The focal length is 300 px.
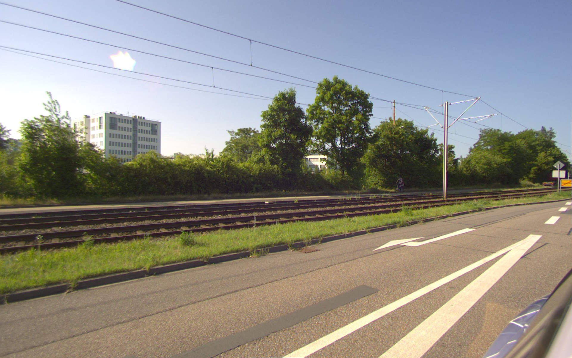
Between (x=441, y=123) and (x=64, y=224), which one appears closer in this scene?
(x=64, y=224)

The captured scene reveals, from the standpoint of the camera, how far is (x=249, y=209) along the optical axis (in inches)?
596

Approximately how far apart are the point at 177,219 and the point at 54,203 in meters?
9.56

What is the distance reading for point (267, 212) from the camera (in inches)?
520

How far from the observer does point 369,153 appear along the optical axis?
129 feet

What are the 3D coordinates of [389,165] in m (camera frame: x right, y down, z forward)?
(13.47, -1.18, 37.09)

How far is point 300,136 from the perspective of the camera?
27.7 meters

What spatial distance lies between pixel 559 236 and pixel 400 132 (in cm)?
2863

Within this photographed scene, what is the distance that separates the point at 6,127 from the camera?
104ft

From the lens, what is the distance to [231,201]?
18.7 meters

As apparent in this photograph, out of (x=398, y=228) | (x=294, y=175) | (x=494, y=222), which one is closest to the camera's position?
(x=398, y=228)

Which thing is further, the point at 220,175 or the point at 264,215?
the point at 220,175

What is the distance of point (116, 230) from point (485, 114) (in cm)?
2321

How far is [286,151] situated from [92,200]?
1503cm

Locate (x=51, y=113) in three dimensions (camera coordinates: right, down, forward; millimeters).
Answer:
(-12857, -3340, 16480)

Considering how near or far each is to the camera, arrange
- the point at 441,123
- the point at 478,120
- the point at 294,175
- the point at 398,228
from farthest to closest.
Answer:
the point at 294,175
the point at 441,123
the point at 478,120
the point at 398,228

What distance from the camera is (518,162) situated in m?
61.2

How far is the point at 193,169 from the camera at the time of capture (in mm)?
21484

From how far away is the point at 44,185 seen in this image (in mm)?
16650

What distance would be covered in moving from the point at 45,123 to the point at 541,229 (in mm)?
22827

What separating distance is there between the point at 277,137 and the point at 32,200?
16.8 m

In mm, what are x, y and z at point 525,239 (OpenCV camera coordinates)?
(6057, 1534, 7350)

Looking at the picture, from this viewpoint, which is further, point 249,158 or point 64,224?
point 249,158
